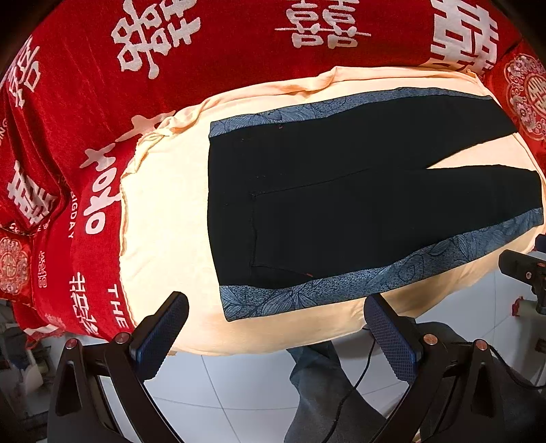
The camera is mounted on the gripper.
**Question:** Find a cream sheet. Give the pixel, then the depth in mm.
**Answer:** <164, 218>, 339 millimeters

